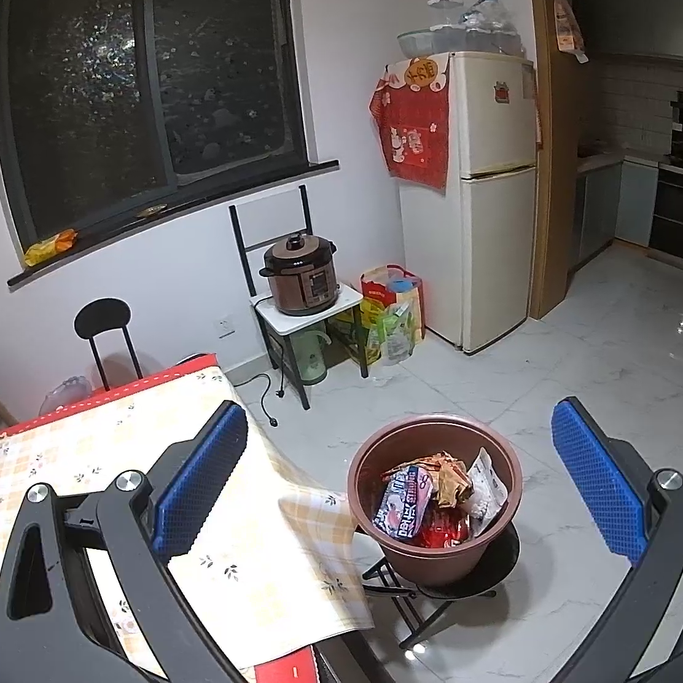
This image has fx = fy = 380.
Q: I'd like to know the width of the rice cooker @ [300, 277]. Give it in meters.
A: Best guess: 0.272 m.
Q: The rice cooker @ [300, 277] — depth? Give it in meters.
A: It's about 1.347 m away.
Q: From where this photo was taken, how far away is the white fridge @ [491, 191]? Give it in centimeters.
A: Estimated at 147.3 cm.
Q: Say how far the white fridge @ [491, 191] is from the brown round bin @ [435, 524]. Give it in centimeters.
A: 128.1 cm
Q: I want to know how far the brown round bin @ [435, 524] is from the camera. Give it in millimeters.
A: Somewhere near 505 mm.
